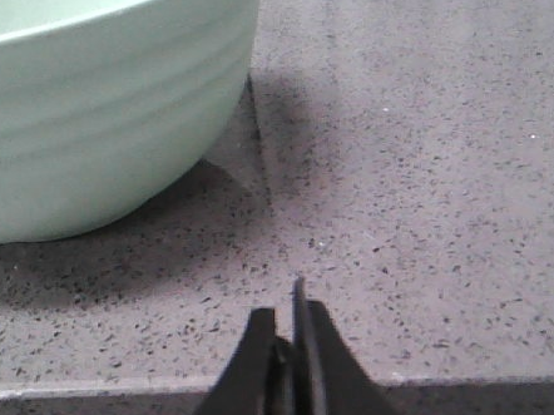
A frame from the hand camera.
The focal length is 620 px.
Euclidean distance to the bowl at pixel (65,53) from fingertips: 10 centimetres
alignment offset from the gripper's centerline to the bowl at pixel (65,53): 6 centimetres left; 5 centimetres up
